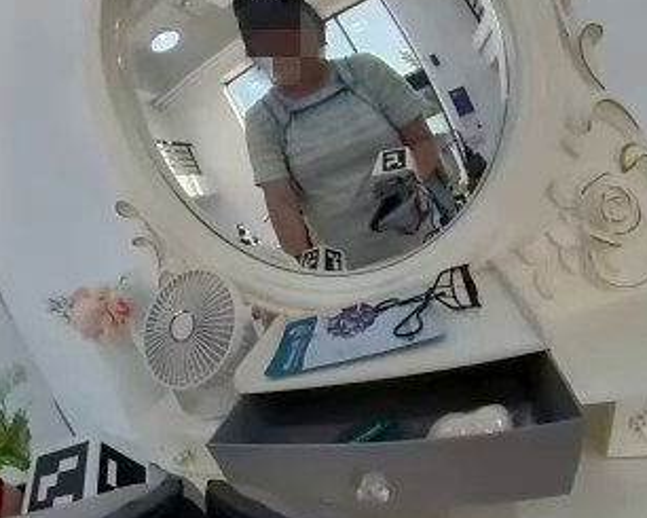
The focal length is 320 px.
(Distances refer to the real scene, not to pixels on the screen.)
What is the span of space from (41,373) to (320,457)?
1.054 metres

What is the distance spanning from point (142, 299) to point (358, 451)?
43.7 centimetres

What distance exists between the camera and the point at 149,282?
46.9 cm

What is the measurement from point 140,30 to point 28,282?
690 millimetres

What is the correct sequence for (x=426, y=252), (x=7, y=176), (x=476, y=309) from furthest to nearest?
(x=7, y=176) → (x=426, y=252) → (x=476, y=309)

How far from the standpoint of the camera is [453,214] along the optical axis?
0.383 metres

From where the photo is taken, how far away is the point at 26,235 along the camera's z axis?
56.7 centimetres

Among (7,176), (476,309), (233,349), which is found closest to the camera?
(476,309)

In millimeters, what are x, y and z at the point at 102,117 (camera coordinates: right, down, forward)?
(-300, -228, 388)

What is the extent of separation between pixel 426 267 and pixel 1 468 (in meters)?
0.542

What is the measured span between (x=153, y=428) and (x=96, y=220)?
1.321ft

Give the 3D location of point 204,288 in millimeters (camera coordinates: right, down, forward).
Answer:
(-135, 32, 352)

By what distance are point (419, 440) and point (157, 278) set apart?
429 mm

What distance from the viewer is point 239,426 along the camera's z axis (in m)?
0.246

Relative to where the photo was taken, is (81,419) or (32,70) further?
(81,419)

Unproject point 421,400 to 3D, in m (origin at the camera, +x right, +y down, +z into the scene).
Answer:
(0.087, 0.112, 0.263)

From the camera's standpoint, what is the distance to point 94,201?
19.42 inches

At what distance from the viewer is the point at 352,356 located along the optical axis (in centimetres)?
25.5

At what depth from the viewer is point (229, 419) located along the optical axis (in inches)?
9.32

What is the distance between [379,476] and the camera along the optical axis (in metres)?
0.175

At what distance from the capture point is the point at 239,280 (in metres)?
0.399

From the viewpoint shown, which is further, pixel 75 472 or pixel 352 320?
pixel 352 320
